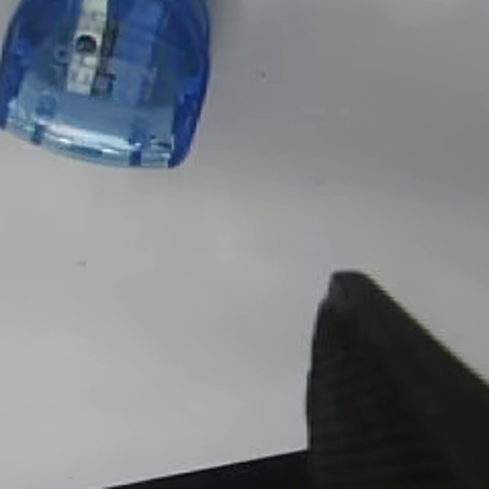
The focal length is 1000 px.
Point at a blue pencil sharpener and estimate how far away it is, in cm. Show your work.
Pixel: (103, 80)
Endpoints: (11, 23), (208, 72)
Size in the image = √((208 - 11)² + (72 - 23)²) = 203 px
Actual size ≈ 3.4 cm
Depth = focal length · actual size / size in the image = 1000 · 3.4 / 203 = 16.7 cm
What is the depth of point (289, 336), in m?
0.216
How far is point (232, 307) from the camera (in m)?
0.214
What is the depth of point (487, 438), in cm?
8.2
